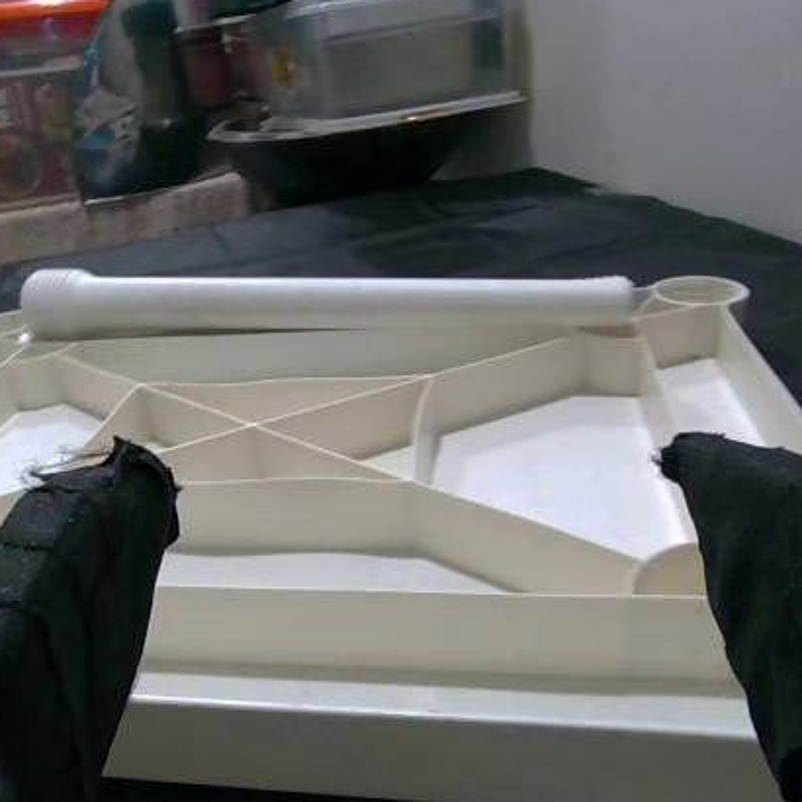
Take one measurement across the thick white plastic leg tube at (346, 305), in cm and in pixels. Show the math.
True size ≈ 36.3 cm
Edge pixels: (22, 305), (632, 305)
Size in the image = 632 - 22 = 610 px
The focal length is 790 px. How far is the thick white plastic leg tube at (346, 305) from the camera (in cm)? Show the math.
Depth = focal length × true size / size in the image = 790 × 36.3 / 610 = 47.0 cm
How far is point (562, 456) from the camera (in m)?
0.346
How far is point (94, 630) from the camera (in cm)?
7.7
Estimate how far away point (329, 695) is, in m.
0.202
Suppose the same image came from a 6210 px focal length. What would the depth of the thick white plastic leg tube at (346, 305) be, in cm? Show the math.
Depth = focal length × true size / size in the image = 6210 × 36.3 / 610 = 369.5 cm
